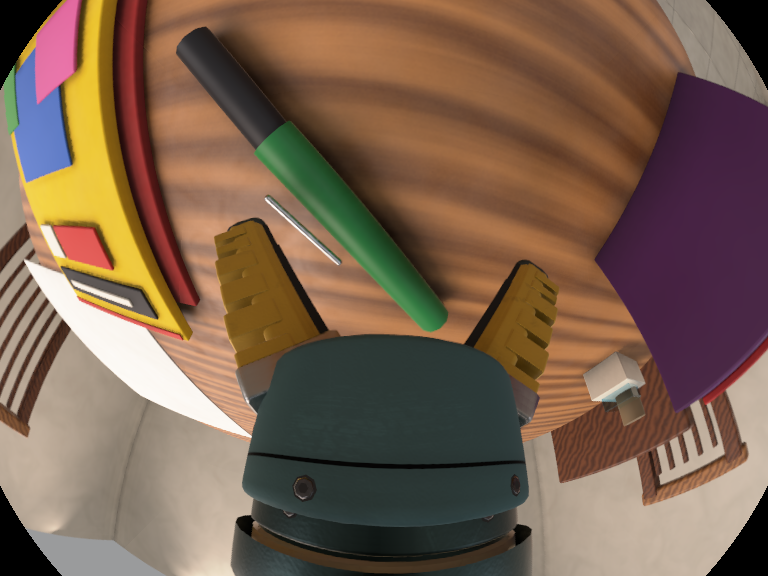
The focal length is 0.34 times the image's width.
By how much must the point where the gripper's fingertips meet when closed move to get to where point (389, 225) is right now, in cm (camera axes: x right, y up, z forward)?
(0.0, 2.8, 4.4)

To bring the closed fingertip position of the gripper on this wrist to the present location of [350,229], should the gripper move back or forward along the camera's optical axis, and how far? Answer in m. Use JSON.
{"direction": "forward", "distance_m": 0.019}

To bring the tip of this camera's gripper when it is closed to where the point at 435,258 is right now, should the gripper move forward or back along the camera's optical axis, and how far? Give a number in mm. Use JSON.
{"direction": "forward", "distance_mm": 61}

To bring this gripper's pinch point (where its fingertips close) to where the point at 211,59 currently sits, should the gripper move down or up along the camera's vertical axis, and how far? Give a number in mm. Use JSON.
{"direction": "up", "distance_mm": 97}

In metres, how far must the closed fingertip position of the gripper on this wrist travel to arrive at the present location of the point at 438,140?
0.072

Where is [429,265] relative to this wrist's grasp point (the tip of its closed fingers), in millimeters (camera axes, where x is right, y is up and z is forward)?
(29, 4, 66)

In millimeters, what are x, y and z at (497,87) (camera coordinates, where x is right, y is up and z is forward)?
(58, 103, 97)

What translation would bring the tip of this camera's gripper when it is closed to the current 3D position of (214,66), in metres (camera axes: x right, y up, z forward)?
(-0.084, 0.094, -0.045)

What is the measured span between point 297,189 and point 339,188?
0.86 inches

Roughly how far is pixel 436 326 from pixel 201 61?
22.5 cm

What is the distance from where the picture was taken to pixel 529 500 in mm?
2066

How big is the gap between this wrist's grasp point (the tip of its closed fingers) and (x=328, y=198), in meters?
0.047

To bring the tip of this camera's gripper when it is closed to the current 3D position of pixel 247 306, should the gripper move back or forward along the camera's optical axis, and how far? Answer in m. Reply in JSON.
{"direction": "back", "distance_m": 0.052}

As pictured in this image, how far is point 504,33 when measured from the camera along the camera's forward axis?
7.4 centimetres

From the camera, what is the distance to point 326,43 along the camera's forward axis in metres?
0.085

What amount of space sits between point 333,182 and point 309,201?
16 millimetres

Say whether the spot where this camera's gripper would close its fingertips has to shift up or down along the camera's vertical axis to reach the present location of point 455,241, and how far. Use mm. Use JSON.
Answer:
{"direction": "up", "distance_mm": 19}

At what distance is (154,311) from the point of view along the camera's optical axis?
19.5cm

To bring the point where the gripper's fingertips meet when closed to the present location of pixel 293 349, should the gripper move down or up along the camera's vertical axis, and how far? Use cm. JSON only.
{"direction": "down", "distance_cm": 2.5}

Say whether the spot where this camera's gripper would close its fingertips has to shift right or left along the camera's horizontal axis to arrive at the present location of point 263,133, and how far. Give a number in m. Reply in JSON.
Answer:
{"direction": "left", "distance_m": 0.062}
